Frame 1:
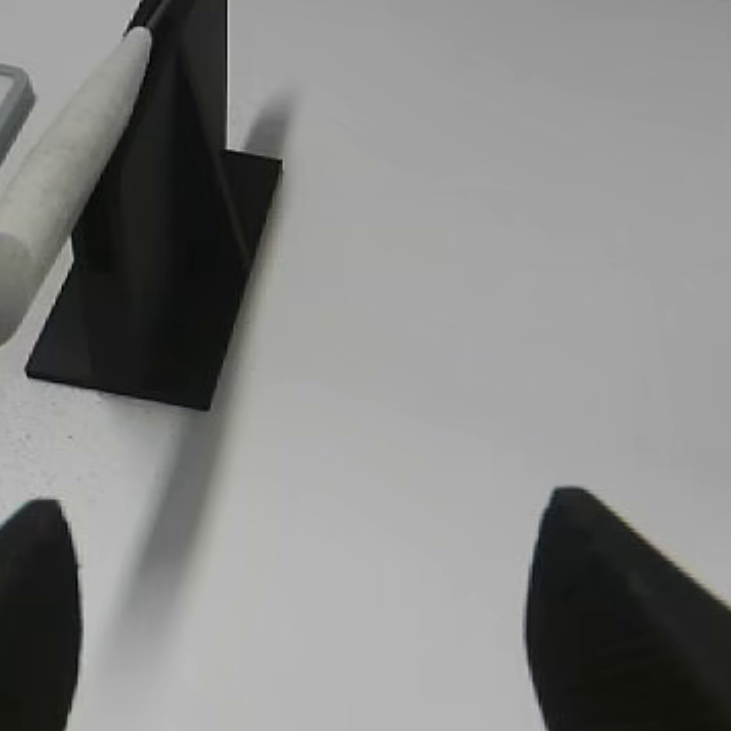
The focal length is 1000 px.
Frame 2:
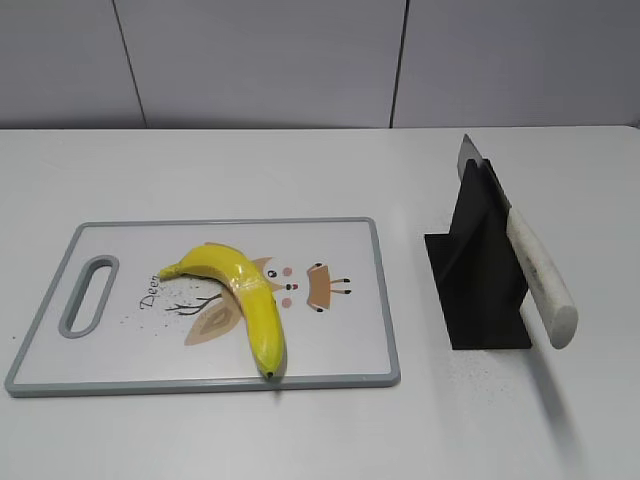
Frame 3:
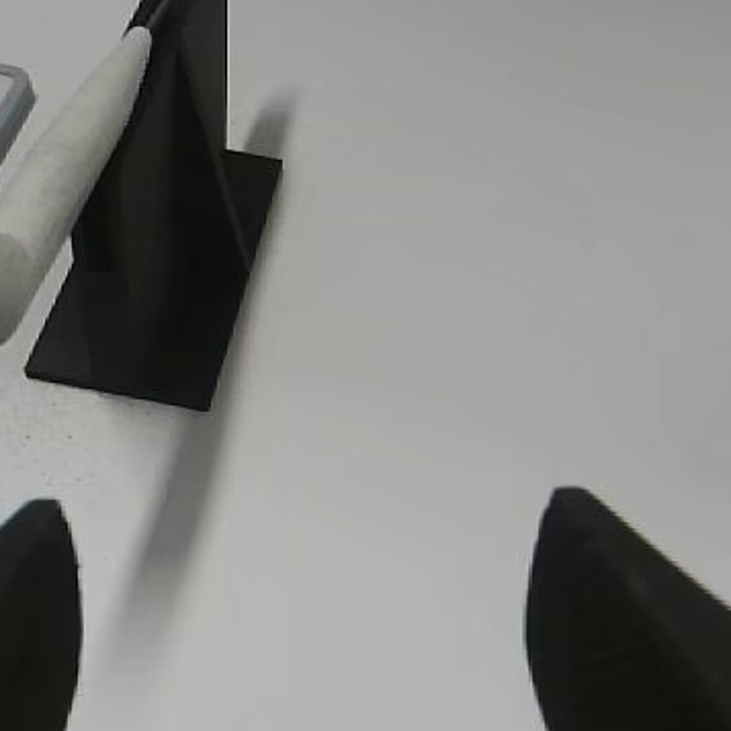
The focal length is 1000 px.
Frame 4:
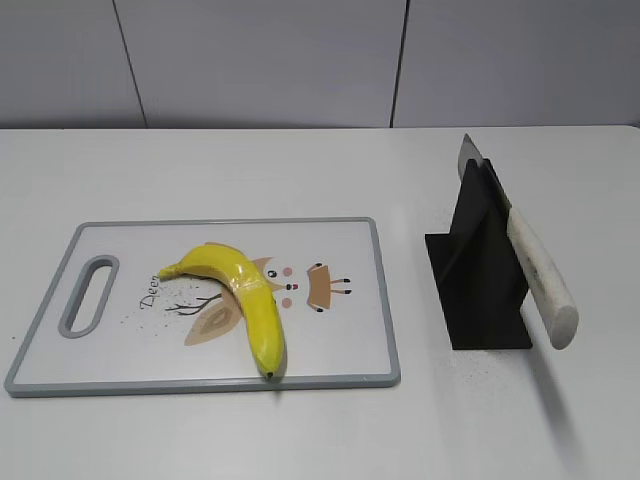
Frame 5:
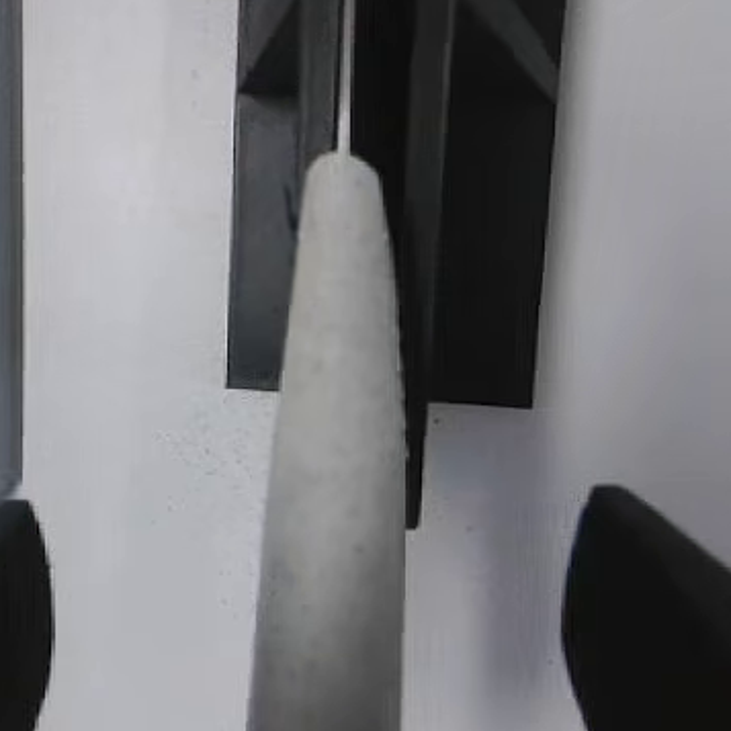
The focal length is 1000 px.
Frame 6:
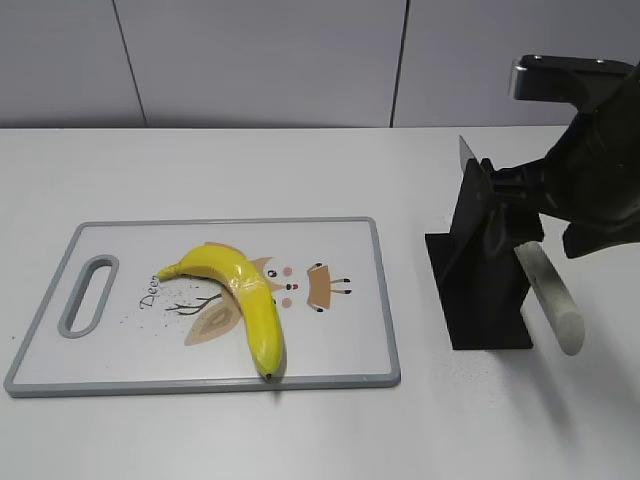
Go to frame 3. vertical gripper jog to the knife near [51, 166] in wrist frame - 0.3 inches up
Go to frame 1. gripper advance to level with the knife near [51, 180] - 6.9 inches
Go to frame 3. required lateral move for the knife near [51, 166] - Left
